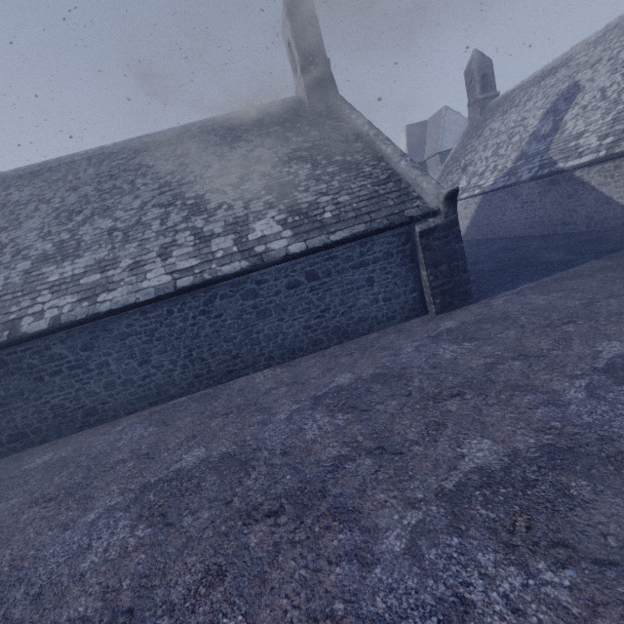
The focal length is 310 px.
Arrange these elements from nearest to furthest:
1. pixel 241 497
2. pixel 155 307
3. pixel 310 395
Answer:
pixel 241 497 < pixel 310 395 < pixel 155 307

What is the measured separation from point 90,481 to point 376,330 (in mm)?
7430

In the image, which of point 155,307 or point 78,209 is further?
point 78,209

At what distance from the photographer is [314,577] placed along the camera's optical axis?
3.03 m

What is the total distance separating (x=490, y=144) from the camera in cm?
2075

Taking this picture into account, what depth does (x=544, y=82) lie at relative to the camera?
61.4 ft

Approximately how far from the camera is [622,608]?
2213mm

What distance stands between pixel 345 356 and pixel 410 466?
4207mm

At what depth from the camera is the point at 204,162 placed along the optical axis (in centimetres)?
1125

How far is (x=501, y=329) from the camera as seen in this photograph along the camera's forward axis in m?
7.00

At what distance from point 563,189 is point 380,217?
11446 millimetres

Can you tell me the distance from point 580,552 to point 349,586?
6.50 ft

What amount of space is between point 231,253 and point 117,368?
4.29 meters

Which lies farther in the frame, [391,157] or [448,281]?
[391,157]

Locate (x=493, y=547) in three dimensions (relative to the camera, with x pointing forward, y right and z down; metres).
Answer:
(2.83, 1.65, 2.13)

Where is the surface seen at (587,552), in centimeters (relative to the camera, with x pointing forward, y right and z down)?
(259, 229, 199)

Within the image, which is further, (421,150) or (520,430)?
(421,150)

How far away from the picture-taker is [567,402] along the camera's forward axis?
4277mm

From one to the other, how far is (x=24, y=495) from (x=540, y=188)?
21453 millimetres

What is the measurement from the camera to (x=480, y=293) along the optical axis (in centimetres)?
977

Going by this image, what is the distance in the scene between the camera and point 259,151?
37.0 ft

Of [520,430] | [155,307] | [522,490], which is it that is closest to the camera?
[522,490]

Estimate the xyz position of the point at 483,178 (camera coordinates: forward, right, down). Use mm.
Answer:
(19531, 10712, -8331)
